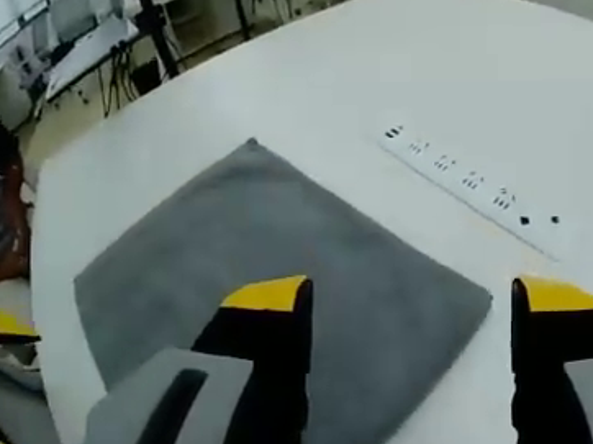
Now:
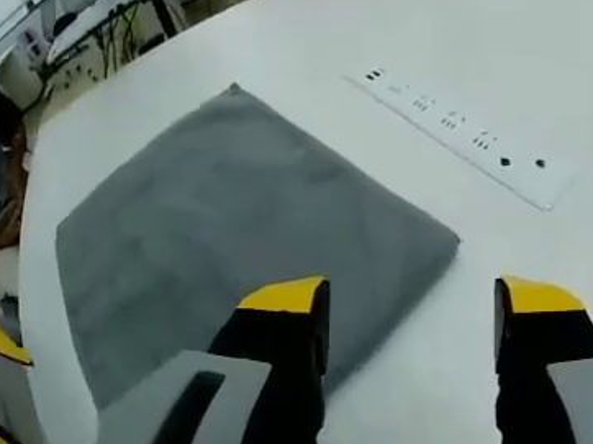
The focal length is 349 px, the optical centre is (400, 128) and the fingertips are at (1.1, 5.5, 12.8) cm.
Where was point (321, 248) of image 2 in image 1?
[356, 313]
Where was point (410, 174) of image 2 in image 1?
[438, 236]
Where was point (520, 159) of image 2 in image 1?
[537, 218]
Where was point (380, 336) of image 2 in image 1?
[415, 402]
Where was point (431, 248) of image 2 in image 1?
[464, 308]
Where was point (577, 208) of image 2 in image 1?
[588, 259]
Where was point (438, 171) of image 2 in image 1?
[464, 231]
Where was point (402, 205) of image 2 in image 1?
[433, 267]
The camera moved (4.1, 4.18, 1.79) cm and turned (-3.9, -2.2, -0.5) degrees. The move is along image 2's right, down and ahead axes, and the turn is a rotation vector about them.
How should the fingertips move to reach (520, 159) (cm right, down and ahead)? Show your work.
Same point in image 1: (537, 218)
Lens distortion: too large to triangulate
Estimated depth: about 31.8 cm
Right of the camera: about 11.4 cm
Down from the camera: about 3.0 cm
From the fingertips = (right, down, depth) - fingertips = (11.4, 3.0, 31.8) - (1.1, 5.5, 12.8) = (10.3, -2.5, 19.0) cm
Between the fingers? no
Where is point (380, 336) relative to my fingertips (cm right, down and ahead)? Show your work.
Same point in image 1: (415, 402)
Lens distortion: too large to triangulate
Estimated depth: about 21.2 cm
Right of the camera: about -1.4 cm
Down from the camera: about 14.6 cm
From the fingertips = (right, down, depth) - fingertips = (-1.4, 14.6, 21.2) - (1.1, 5.5, 12.8) = (-2.5, 9.1, 8.4) cm
Between the fingers? no
